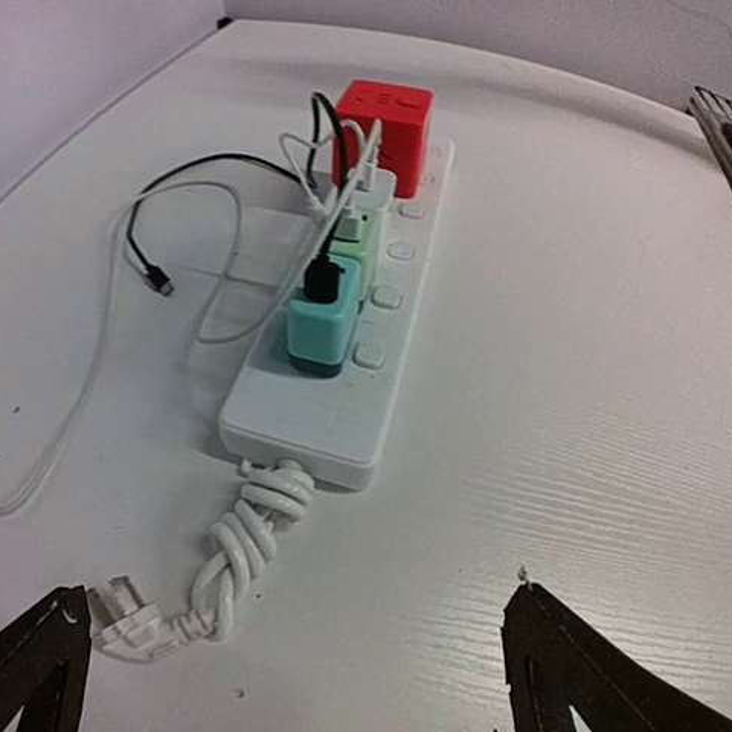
If you crop this photo from the bottom edge upward, is the teal plug at (x=325, y=313) the last of the two to be cut away, compared with the red cube at (x=382, y=130)? Answer in JSON.
=> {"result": "no"}
Gripper's leading side when heading for the strip at (x=397, y=343), camera view: right or left? Answer in JSON.
=> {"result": "right"}
